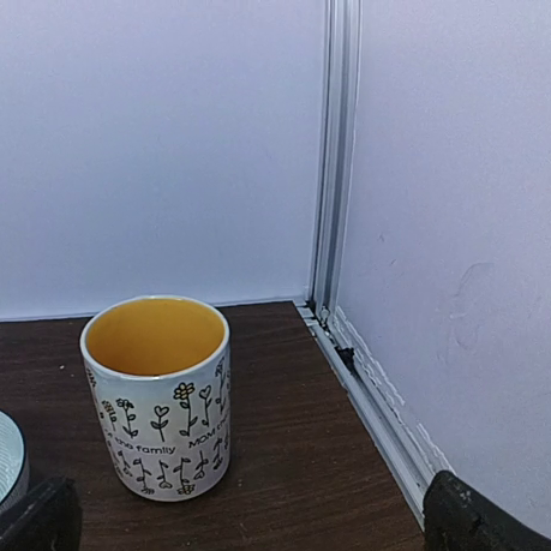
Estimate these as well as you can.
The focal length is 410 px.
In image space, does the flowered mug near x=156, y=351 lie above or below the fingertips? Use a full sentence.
The flowered mug near x=156, y=351 appears above the fingertips in the photo.
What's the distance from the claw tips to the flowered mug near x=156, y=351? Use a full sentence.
Measured from the fingertips, the flowered mug near x=156, y=351 is 8 inches away.
